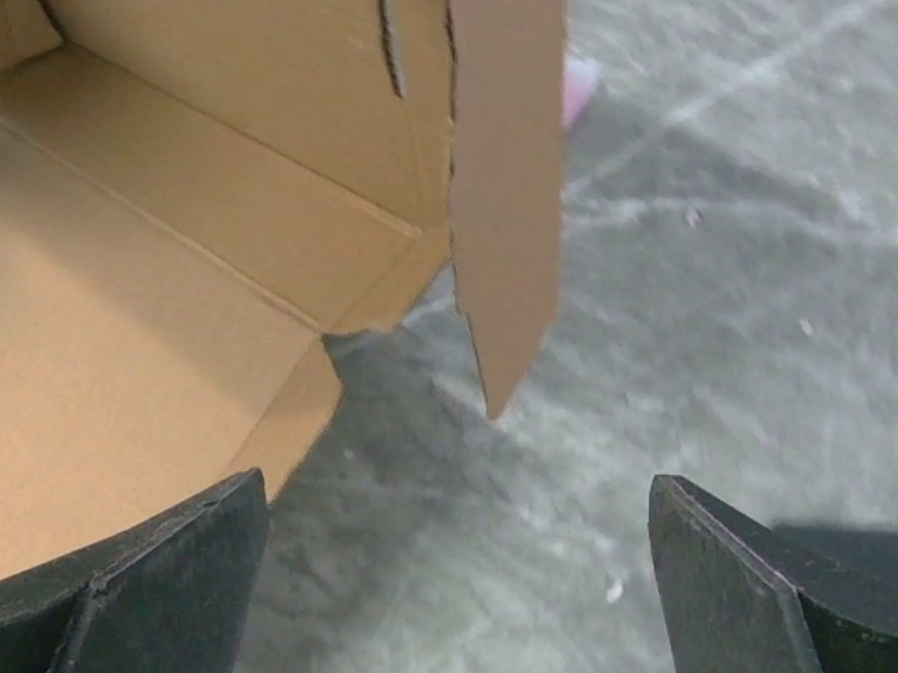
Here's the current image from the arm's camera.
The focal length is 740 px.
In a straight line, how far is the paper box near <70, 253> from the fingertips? 25.6 centimeters away.
